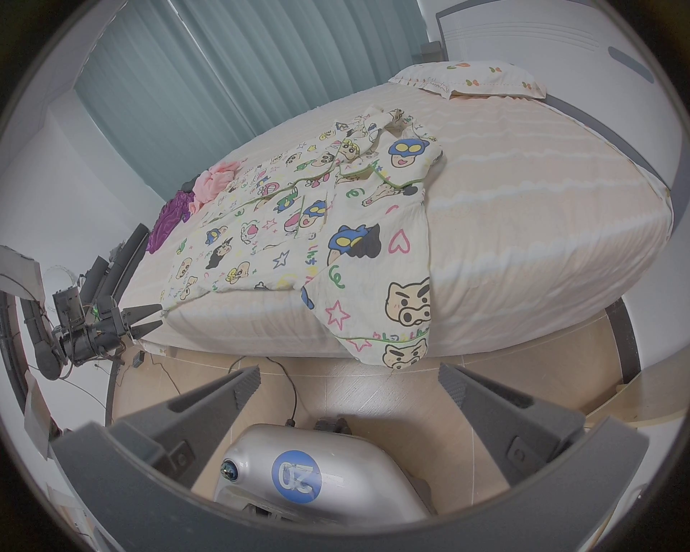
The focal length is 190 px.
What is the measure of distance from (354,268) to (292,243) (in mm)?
90

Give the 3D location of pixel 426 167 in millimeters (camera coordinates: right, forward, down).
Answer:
(91, 181, -123)

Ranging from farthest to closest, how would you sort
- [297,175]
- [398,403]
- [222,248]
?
[398,403] → [297,175] → [222,248]

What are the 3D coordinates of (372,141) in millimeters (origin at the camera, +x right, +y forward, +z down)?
(48, 280, -237)

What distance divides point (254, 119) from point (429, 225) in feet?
6.23

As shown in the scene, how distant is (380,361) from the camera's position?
0.18m

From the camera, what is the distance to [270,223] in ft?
0.87

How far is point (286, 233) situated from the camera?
23.5cm

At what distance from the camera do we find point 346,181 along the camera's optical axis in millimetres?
226

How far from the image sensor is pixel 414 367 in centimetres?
47.2

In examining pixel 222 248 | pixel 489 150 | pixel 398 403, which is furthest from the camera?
pixel 398 403

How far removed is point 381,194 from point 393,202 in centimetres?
1.8

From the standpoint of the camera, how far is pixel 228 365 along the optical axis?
0.68 metres

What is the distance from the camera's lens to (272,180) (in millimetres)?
365

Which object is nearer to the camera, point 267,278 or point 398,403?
point 267,278

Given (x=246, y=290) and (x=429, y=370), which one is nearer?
(x=246, y=290)

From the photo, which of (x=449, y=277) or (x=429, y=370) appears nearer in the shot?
(x=449, y=277)

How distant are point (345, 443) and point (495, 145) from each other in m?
0.53

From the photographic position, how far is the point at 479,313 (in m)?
0.18

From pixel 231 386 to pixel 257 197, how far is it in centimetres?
34.7

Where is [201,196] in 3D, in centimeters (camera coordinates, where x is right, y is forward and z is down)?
(-51.5, 53.0, -28.6)

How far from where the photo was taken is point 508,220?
0.463 ft
